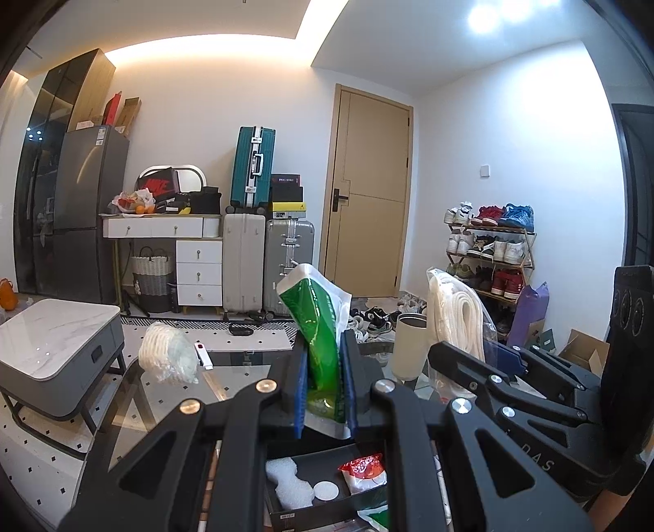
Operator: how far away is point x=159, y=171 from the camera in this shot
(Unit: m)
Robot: It's 1.567 meters away.
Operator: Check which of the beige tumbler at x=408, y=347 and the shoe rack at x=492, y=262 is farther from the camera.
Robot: The farther one is the shoe rack.
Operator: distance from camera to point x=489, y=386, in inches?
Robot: 3.8 inches from the camera.
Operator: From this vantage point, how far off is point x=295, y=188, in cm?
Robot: 179.5 centimeters.
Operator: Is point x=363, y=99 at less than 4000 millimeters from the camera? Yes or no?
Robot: yes
